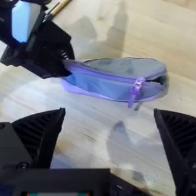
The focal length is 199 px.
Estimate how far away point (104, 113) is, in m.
0.43
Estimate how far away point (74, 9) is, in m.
0.47
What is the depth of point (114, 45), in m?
0.44
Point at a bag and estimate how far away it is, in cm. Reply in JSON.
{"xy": [110, 77], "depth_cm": 34.4}
